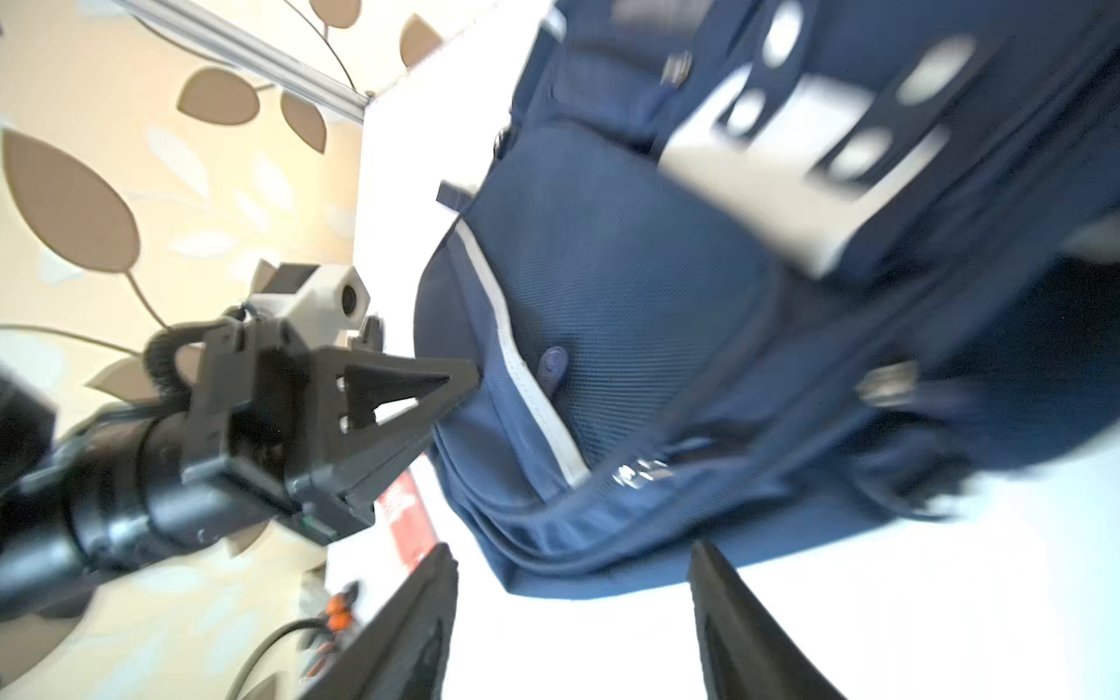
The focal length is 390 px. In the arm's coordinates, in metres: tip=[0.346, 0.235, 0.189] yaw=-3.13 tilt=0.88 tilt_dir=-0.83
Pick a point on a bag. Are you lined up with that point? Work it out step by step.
Bag: pixel (752, 280)
Where the gripper would land if lowered vertically: (703, 493)
Offset right in the image ≈ 0.026 m
Offset up in the image ≈ 0.080 m
Image right, in the arm's axes = (cos(yaw), sin(yaw)) = (cos(-3.13), sin(-3.13)) = (-1.000, -0.012)
Image up, in the arm's axes = (-sin(yaw), cos(yaw)) = (0.012, -1.000)
Move = offset right × image right + offset up × image up = 0.026 × (-1.000, -0.012) + 0.080 × (0.012, -1.000) = (-0.025, -0.080) m
Target = tip + move = (0.346, 0.235) + (-0.025, -0.080) = (0.321, 0.155) m
Length of the move = √((-0.025)² + (-0.080)²) = 0.084 m
Lined up (within 0.02 m)? 0.084 ≥ 0.02, so no
